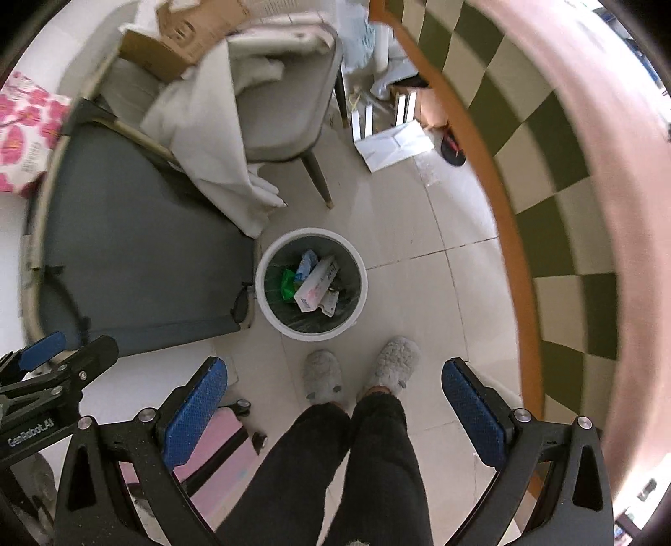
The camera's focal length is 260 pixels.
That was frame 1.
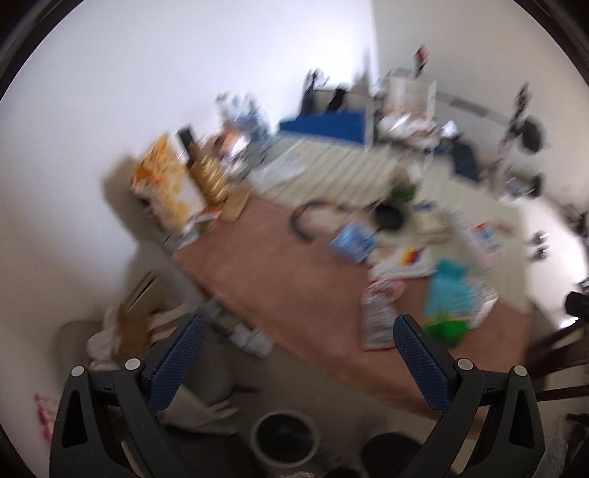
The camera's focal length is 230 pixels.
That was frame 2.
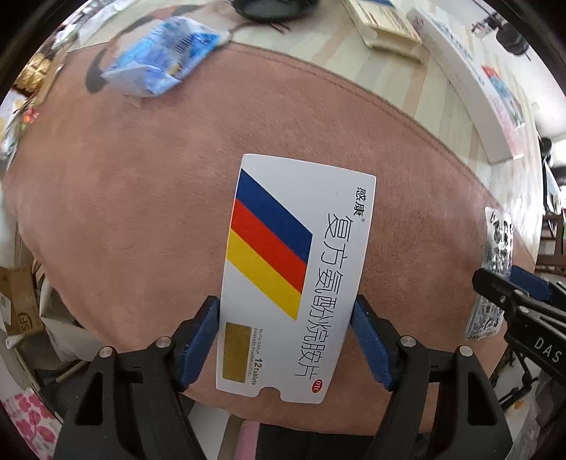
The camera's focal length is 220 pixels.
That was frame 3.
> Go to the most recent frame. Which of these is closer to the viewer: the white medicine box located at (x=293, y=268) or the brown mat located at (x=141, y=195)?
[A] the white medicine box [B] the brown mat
[A] the white medicine box
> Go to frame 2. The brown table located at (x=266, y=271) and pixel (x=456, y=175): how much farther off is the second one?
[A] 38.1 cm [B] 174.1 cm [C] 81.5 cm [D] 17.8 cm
[C] 81.5 cm
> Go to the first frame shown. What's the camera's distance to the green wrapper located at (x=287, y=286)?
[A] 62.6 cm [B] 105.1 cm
[A] 62.6 cm
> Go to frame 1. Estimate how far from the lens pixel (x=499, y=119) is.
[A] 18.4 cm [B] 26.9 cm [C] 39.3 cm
[A] 18.4 cm
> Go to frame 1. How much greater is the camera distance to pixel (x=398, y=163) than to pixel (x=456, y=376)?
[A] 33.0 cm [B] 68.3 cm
[B] 68.3 cm
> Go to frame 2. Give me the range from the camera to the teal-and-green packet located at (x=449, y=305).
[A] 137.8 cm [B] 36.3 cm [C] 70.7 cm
[B] 36.3 cm
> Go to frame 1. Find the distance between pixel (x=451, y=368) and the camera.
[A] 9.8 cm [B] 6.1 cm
[A] 9.8 cm
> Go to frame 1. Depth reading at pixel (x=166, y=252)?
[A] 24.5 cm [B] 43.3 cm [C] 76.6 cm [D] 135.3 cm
[B] 43.3 cm
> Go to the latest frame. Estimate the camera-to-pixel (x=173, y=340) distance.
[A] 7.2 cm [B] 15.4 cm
[A] 7.2 cm
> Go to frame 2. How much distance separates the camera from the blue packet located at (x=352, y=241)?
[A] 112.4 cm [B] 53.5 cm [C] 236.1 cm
[B] 53.5 cm
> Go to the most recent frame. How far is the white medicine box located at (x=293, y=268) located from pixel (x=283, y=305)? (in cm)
2.0 cm
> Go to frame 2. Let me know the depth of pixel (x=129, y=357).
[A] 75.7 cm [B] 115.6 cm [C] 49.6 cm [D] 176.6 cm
[C] 49.6 cm
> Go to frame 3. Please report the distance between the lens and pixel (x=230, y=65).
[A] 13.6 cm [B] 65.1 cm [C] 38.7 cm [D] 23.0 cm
[A] 13.6 cm
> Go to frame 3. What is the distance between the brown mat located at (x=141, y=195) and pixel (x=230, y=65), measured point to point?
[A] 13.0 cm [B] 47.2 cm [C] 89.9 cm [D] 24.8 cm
[A] 13.0 cm
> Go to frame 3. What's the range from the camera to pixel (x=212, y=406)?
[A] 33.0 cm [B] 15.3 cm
[B] 15.3 cm
